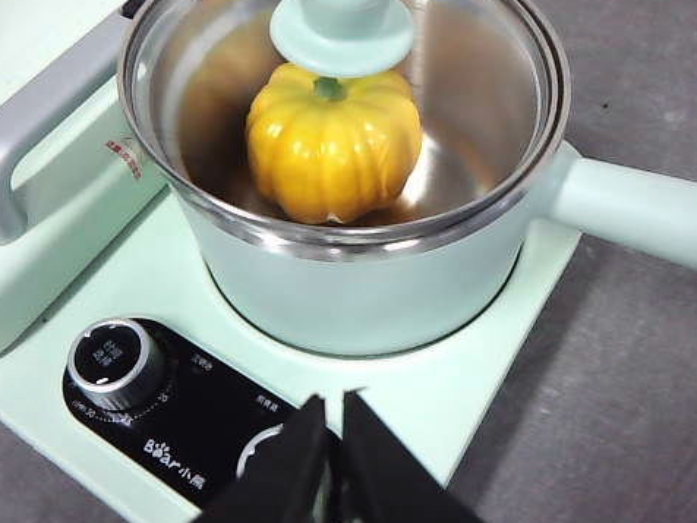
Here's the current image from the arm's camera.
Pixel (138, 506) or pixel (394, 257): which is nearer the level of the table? Pixel (138, 506).
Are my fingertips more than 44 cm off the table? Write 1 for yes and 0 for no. 0.
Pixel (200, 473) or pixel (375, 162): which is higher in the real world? Pixel (375, 162).
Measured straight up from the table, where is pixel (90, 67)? 12.5 cm.
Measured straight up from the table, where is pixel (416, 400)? 5.4 cm.
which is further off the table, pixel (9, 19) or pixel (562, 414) Pixel (9, 19).
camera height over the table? 31.0 cm.
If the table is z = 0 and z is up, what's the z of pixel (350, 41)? 16.6 cm.
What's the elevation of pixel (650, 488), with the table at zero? 0.0 cm.
